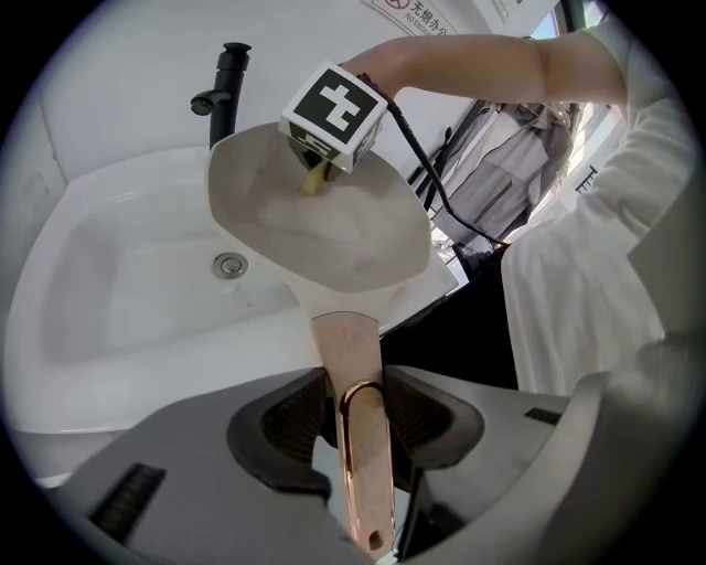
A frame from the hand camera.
**Question:** So how far away from us is the round metal drain @ x=230, y=264 in this picture, in cm? Just the number.
**Answer:** 25.4

**Question:** Need to know the nearer one: the point at x=368, y=318 or the point at x=480, y=168.
**Answer:** point at x=368, y=318

**Question:** How far off is the point at x=427, y=251 from whoever took this picture, in cm? Just the number.
**Answer:** 22.8

**Question:** What's the range from the camera to the point at x=430, y=144, in cm? Just the number.
**Answer:** 40.0

